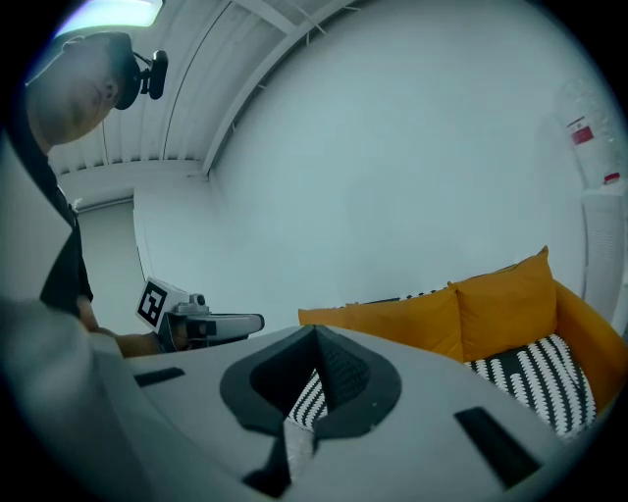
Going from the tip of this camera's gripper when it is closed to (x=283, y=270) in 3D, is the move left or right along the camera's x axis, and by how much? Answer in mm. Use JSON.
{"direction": "left", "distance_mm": 273}

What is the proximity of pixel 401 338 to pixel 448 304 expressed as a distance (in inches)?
9.58

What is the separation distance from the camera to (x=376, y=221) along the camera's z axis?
30.10 inches

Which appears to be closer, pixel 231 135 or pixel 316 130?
pixel 316 130

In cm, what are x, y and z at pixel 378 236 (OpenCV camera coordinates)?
(34.7, -8.3, 77.8)

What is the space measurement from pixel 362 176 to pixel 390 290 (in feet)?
2.20

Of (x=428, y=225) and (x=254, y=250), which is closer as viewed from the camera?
(x=428, y=225)

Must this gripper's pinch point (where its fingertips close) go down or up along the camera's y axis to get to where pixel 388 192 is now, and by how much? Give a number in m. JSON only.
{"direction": "up", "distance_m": 0.362}

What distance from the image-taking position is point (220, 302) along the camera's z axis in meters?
1.43

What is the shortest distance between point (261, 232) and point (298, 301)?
0.71 metres

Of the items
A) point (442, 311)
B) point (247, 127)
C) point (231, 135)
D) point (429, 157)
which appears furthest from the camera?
point (231, 135)

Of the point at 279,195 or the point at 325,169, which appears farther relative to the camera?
the point at 279,195

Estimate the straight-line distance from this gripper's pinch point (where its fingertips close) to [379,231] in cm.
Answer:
77.0

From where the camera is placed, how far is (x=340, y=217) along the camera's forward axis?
0.88 m

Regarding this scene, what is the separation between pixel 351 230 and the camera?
0.86 m

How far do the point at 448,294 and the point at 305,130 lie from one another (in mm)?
1266

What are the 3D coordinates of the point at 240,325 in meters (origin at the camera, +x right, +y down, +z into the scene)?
(-0.102, 0.101, 0.179)

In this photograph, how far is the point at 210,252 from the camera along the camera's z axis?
1527 millimetres

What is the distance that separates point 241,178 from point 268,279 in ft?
3.57

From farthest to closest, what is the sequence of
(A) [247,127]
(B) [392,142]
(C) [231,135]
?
(C) [231,135], (A) [247,127], (B) [392,142]

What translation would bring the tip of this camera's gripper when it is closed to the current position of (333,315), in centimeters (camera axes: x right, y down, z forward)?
(11.6, 33.8, 75.9)

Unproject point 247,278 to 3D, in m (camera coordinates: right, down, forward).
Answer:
(-0.820, 0.331, 1.690)

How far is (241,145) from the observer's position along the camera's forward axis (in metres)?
1.29

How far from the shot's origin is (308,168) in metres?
0.93

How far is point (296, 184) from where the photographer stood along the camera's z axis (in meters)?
1.01

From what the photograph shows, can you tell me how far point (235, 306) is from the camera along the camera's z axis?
5.060 feet

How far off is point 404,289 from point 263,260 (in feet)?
3.96
